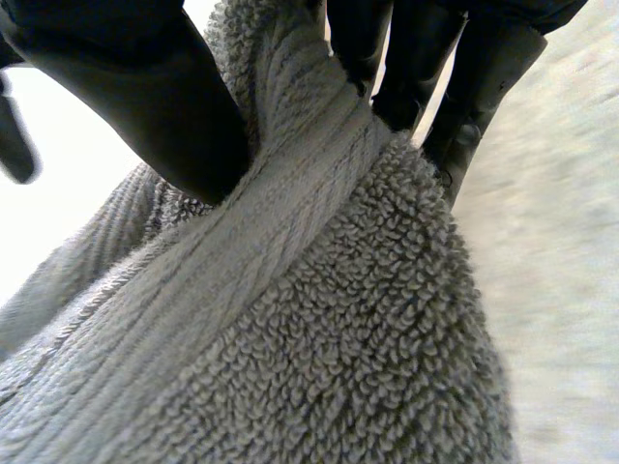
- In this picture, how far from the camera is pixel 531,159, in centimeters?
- About 58.7 centimeters.
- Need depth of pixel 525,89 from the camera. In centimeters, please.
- About 59.9 centimeters.
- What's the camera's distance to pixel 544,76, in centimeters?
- About 58.5 centimeters.
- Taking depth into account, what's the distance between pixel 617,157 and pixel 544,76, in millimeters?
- About 162 millimeters.
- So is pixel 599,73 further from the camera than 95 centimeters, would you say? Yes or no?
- No.
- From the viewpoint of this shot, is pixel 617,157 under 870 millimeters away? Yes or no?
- Yes.
